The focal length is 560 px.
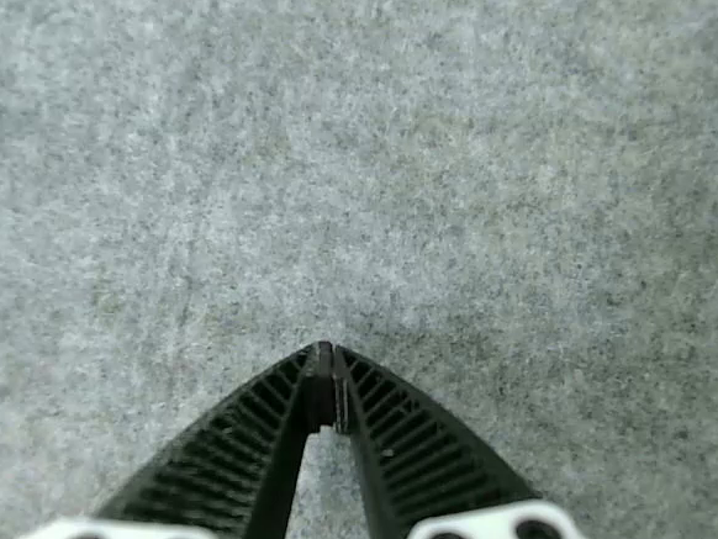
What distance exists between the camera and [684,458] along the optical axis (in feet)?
0.400

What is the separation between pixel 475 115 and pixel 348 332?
2.30 inches

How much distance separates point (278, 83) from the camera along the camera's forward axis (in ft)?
0.449

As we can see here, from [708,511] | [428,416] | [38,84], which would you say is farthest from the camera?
[38,84]

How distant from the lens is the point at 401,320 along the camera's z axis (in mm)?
129

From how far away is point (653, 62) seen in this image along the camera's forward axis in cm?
12.5

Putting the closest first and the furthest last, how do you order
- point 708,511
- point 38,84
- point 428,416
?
point 428,416
point 708,511
point 38,84

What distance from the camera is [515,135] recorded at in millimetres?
128

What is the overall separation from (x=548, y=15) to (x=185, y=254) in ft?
0.334

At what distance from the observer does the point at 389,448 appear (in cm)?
8.7

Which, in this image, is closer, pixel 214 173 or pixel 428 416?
pixel 428 416

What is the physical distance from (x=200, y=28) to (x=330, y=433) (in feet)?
0.342

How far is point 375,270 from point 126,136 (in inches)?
2.82

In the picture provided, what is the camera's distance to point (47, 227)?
0.142 metres

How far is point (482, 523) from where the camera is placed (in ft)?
0.226

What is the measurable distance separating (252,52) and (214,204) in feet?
0.126

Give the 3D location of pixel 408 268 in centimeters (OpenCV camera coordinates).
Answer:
(1.2, 0.0, 13.0)

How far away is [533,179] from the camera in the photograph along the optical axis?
127 millimetres

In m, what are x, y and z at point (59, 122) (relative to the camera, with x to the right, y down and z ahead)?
(-0.077, -0.038, 0.144)

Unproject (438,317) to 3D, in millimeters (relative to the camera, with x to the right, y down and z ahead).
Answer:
(18, 11, 128)

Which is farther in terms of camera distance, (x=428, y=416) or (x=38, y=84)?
(x=38, y=84)

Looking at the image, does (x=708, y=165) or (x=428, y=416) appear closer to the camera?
(x=428, y=416)
